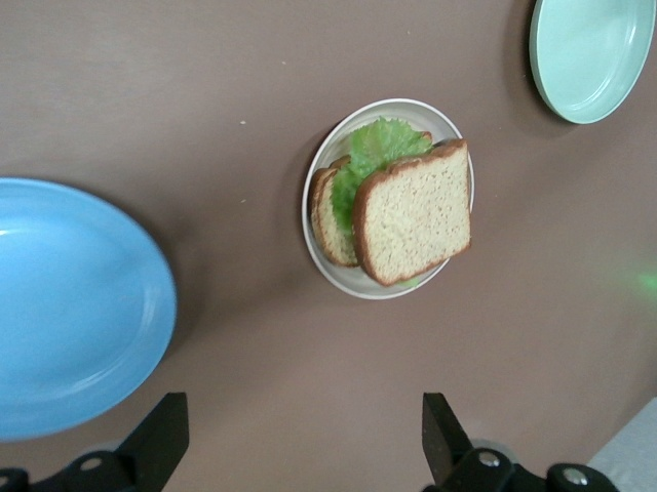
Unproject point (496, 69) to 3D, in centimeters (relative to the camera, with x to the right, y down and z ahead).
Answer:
(18.2, -20.1, 43.7)

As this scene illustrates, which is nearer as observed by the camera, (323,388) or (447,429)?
(447,429)

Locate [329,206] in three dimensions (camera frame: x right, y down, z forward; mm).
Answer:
(-3, -41, 367)

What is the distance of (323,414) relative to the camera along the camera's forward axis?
0.461 m

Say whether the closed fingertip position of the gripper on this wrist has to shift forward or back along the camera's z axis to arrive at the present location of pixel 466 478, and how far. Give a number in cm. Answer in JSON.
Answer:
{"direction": "back", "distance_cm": 6.8}

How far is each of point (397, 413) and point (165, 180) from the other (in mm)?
395

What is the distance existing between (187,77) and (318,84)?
0.113 m

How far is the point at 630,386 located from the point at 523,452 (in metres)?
0.292

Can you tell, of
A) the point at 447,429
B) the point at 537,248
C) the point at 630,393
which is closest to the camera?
the point at 447,429

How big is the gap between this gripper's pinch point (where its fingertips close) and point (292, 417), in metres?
0.306

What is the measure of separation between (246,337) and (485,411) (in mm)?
400

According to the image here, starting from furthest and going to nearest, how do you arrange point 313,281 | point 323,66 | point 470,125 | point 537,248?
point 537,248 > point 470,125 > point 313,281 > point 323,66

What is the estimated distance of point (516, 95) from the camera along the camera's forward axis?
459 millimetres

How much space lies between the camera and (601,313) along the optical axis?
0.655 meters

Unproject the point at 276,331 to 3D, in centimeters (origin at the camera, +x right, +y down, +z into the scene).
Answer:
(-5.7, 8.3, 40.6)

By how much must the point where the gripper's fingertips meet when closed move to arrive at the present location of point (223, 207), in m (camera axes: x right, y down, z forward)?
(-0.086, -0.100, 0.187)

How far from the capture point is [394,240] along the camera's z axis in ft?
1.187

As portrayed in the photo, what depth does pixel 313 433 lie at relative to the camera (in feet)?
1.512

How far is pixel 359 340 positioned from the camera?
45.5 centimetres

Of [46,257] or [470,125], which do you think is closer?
[46,257]

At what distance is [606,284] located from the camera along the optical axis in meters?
0.639

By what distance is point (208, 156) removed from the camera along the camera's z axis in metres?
0.335

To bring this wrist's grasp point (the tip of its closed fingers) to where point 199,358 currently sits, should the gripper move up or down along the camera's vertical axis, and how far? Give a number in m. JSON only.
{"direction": "down", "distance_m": 0.041}

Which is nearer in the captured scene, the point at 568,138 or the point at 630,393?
the point at 568,138

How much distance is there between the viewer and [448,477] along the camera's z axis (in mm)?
100

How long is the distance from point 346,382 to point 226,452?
0.149 m

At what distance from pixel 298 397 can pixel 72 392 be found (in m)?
0.215
